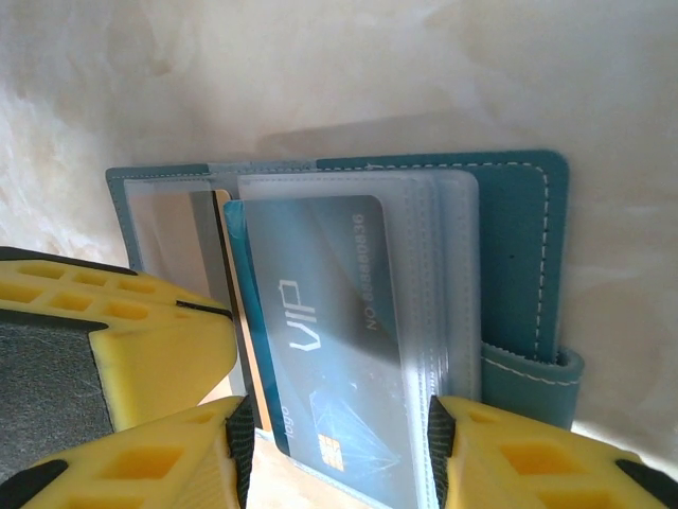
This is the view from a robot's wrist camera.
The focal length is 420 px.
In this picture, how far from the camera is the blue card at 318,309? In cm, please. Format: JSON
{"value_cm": 10.9}

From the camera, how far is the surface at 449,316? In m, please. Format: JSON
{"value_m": 0.085}

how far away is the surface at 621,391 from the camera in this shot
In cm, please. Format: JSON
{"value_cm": 8.6}

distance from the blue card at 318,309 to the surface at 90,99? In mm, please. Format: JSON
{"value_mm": 133}

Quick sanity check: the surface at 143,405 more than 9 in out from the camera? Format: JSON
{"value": false}

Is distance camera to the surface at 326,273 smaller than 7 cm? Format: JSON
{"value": false}

